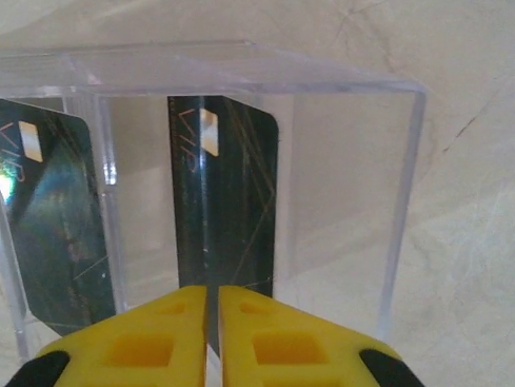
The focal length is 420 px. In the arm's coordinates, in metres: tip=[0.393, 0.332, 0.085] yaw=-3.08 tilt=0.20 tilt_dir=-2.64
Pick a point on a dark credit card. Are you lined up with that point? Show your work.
Dark credit card: at (41, 150)
Going straight down, the gripper lands at: (178, 183)
Offset right in the image ≈ -0.038 m
Offset up in the image ≈ 0.028 m
Image right, in the arm's axes = (cos(yaw), sin(yaw)) = (cos(-3.08), sin(-3.08)) = (-0.998, -0.062)
Image up, in the arm's axes = (-sin(yaw), cos(yaw)) = (0.062, -0.998)
Move = offset right × image right + offset up × image up = -0.038 × (-0.998, -0.062) + 0.028 × (0.062, -0.998) = (0.040, -0.026) m
Target = tip + move = (0.393, 0.332) + (0.040, -0.026) = (0.433, 0.306) m
Length of the move = √(0.040² + (-0.026)²) = 0.048 m
Lined up (within 0.02 m)? 0.048 ≥ 0.02, so no
